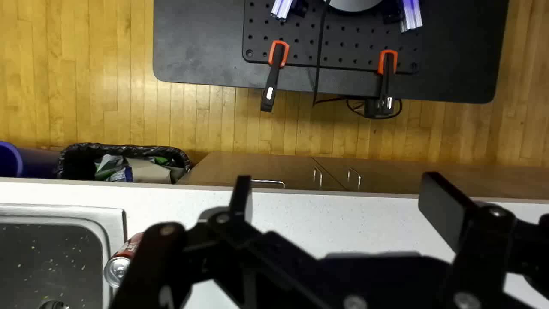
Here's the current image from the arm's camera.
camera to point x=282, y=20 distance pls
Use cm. Approx. 51.5 centimetres
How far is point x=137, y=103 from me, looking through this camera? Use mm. Approx. 1454 millimetres
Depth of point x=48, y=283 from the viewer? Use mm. Approx. 602 millimetres
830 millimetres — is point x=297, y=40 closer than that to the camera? Yes
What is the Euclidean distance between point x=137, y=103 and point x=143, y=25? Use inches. Approx. 13.9 inches
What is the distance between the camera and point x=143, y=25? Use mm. Approx. 1416 millimetres
